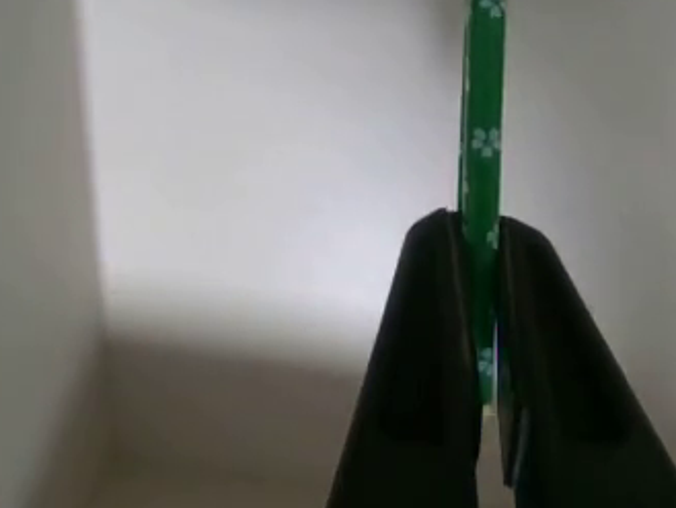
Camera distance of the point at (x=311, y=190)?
20.0 cm
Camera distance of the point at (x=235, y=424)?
25.4 cm
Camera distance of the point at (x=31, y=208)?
18.1 cm
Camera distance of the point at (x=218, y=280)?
22.2 cm
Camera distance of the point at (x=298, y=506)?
25.7 cm
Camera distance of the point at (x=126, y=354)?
24.4 cm
